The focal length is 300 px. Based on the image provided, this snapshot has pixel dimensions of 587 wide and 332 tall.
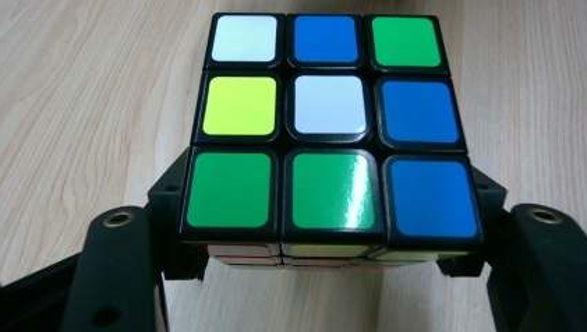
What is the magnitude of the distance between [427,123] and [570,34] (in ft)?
0.515

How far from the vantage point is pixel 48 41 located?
0.222 m

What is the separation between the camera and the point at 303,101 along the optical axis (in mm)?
76

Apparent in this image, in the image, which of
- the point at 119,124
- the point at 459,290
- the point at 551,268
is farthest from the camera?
the point at 119,124

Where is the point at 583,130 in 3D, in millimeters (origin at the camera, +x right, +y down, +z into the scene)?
(134, -16, 140)

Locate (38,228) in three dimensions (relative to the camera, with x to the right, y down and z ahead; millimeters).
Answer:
(-138, 33, 160)

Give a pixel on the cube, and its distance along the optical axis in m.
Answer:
(331, 131), 0.073 m

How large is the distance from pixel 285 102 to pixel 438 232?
0.152 ft

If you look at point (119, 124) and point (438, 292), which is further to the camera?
point (119, 124)

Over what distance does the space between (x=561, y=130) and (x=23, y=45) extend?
0.347m

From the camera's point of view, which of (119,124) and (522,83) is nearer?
(522,83)

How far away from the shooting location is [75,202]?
163mm

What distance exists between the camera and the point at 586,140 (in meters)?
0.138

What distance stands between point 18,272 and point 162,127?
0.102 metres

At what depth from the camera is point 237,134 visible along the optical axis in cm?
7.3

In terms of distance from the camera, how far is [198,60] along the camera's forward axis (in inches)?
7.53

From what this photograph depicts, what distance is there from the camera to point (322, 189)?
67mm

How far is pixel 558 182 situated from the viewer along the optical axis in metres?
0.132
